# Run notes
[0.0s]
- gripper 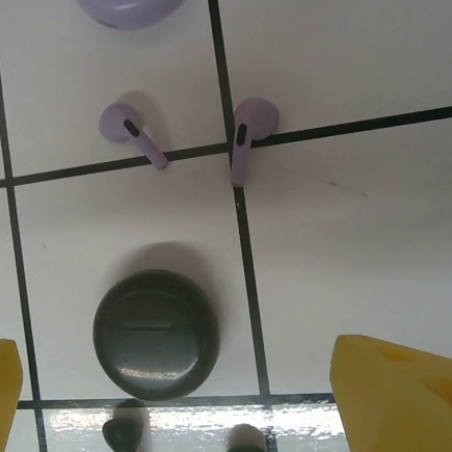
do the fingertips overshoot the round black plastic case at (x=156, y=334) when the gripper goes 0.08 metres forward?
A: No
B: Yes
B
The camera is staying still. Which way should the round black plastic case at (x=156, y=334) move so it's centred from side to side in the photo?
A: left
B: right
B
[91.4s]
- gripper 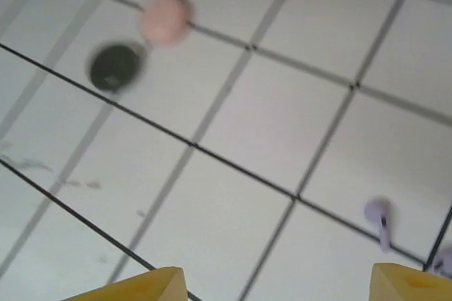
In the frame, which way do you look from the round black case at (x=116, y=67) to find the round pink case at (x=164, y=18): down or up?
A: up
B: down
A
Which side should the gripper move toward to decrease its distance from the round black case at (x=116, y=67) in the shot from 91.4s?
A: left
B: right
A
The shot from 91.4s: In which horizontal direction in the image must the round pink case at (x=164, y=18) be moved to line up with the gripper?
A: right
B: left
A
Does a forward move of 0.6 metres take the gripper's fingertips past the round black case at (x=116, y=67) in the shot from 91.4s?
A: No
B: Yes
B
